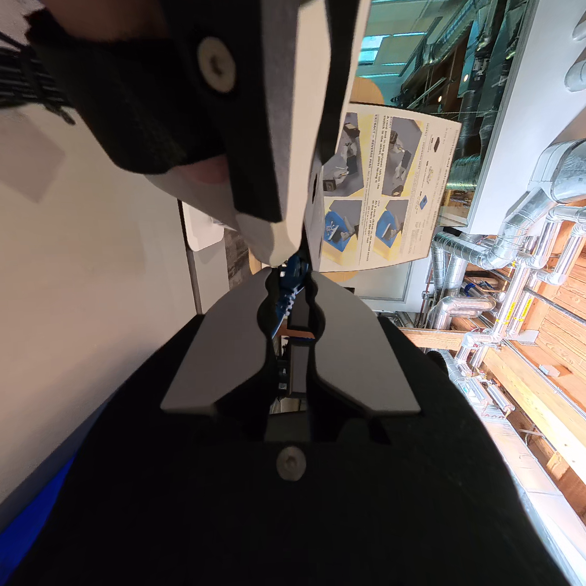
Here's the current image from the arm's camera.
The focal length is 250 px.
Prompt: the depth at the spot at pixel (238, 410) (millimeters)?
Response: Estimated at 65 mm.

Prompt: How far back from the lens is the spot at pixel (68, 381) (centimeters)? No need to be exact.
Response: That's 26 cm.

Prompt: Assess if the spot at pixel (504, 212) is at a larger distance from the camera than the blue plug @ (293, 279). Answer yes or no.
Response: Yes.

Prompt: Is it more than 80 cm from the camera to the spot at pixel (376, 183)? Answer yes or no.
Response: No.

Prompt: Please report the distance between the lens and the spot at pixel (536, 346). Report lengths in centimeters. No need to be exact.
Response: The spot at pixel (536, 346) sits about 286 cm away.

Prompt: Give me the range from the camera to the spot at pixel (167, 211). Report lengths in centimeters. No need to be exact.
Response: The spot at pixel (167, 211) sits about 41 cm away.

